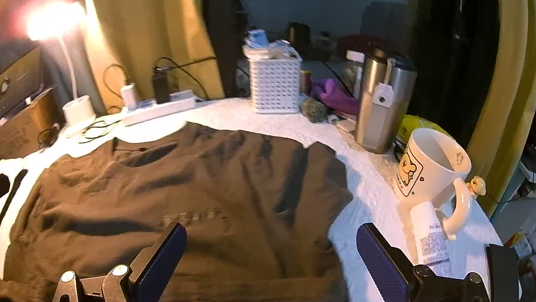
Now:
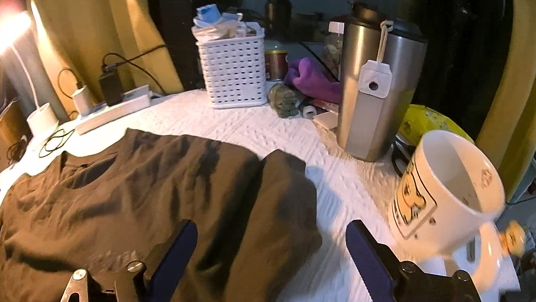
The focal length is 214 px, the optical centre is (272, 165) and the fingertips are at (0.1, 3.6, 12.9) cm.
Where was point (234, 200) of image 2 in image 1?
[292, 170]
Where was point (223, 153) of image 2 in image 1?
[277, 142]
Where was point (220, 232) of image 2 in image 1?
[286, 189]
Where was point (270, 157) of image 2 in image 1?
[312, 146]
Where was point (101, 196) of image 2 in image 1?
[171, 171]
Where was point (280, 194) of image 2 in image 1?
[324, 167]
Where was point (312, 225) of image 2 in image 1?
[346, 187]
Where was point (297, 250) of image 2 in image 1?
[341, 198]
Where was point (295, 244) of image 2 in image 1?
[339, 194]
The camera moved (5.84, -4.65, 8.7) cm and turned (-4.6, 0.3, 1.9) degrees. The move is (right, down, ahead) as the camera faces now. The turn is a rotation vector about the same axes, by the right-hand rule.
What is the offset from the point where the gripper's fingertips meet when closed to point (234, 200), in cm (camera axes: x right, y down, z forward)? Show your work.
Match in image 1: (292, 170)
Lens distortion: small
With the camera's turn undone = (292, 170) rotated by (4.6, -0.3, -1.9) degrees = (291, 152)
Shift in x = 291 - 234 = 57 px
Pixels from centre = 291 - 272 = 19 px
Depth = (focal length · move right - pixels from centre · move ahead) / shift = (214 · 5.84 - 19 · 8.7) / 57 = (1249.76 - 165.3) / 57 = 1084.46 / 57 = 19.0 cm
Right of the camera = (x - centre x) · depth / focal length = (234 - 272) · 19.0 / 214 = -3.4 cm
Down from the camera = (y - centre y) · depth / focal length = (200 - 165) · 19.0 / 214 = 3.1 cm
From the fingertips = (right, down, depth) - fingertips = (-3.4, 3.1, 19.0) - (0.1, 3.6, 12.9) = (-3.5, -0.5, 6.1) cm
Between the fingers? no
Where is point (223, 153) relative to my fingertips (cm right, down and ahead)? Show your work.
Match in image 1: (277, 142)
Lens distortion: small
With the camera's turn undone = (277, 142) rotated by (4.6, -0.3, -1.9) degrees = (275, 124)
Shift in x = 275 - 223 = 52 px
Pixels from centre = 275 - 272 = 3 px
Depth = (focal length · move right - pixels from centre · move ahead) / shift = (214 · 5.84 - 3 · 8.7) / 52 = (1249.76 - 26.1) / 52 = 1223.66 / 52 = 23.5 cm
Right of the camera = (x - centre x) · depth / focal length = (223 - 272) · 23.5 / 214 = -5.4 cm
Down from the camera = (y - centre y) · depth / focal length = (153 - 165) · 23.5 / 214 = -1.3 cm
From the fingertips = (right, down, depth) - fingertips = (-5.4, -1.3, 23.5) - (0.1, 3.6, 12.9) = (-5.5, -4.9, 10.6) cm
Between the fingers? no
